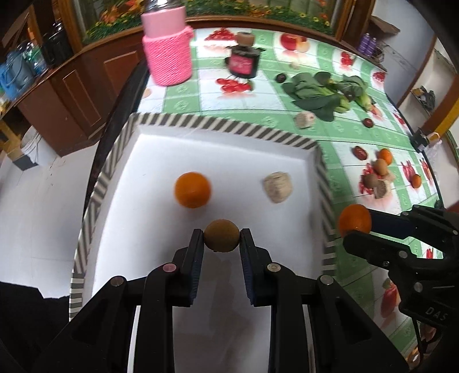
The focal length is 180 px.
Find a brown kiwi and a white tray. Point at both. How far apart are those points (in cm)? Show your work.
Brown kiwi: pixel (221, 235), depth ≈ 11.2 cm
White tray: pixel (200, 149), depth ≈ 20.2 cm
Offset across the image ≈ 7.9 cm
Depth offset = 20.2 − 11.2 = 9.0 cm
Straight-line distance = √(offset across the image² + depth offset²) = √(7.9² + 9.0²) = 12.0 cm
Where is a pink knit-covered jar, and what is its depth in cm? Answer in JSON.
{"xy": [167, 48], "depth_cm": 19.9}
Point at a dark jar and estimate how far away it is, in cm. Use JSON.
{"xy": [243, 62], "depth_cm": 25.5}
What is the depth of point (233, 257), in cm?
15.4
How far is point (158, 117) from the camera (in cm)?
17.9
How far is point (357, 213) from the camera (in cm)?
10.2
